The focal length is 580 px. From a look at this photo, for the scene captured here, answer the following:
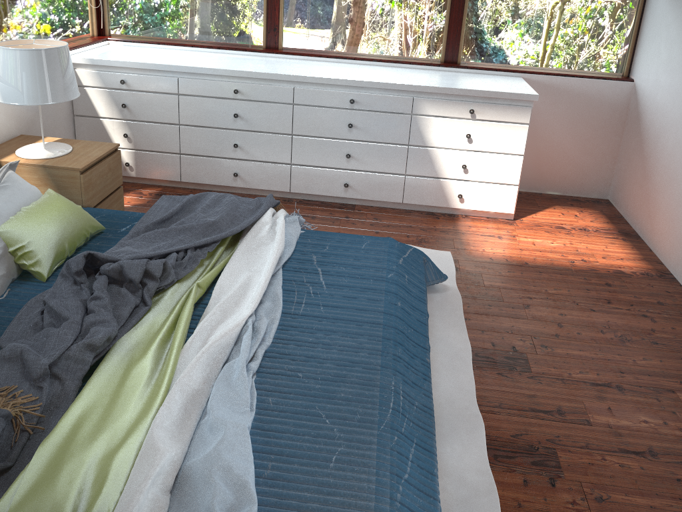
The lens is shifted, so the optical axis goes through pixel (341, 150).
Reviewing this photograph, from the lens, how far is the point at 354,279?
253 cm

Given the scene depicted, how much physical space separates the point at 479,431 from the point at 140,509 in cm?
125

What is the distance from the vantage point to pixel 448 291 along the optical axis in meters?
3.03

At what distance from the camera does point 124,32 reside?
4532mm

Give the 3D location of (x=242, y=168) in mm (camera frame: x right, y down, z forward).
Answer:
(-677, 123, 4003)

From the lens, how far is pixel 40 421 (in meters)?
1.64

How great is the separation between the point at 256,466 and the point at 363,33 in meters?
3.29

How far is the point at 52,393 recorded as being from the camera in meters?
1.70

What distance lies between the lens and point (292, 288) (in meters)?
2.43

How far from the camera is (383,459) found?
164 centimetres

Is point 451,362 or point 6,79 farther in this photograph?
point 6,79

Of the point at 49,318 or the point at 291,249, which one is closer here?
the point at 49,318

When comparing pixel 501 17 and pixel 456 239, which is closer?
pixel 456 239

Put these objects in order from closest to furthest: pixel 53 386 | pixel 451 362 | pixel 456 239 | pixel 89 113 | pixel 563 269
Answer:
pixel 53 386
pixel 451 362
pixel 563 269
pixel 456 239
pixel 89 113

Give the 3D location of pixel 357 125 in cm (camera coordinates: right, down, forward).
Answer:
(11, -17, 382)

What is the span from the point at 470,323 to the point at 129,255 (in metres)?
1.59

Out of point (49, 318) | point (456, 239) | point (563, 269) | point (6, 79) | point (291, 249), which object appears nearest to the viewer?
point (49, 318)

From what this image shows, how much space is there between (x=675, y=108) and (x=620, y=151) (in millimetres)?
806

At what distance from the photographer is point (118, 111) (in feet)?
13.0

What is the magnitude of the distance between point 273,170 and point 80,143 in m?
1.23

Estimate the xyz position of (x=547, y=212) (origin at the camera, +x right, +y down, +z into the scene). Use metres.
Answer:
(1.46, 0.44, 4.12)

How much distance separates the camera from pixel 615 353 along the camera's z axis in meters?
2.64

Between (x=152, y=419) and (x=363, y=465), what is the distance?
0.60 meters
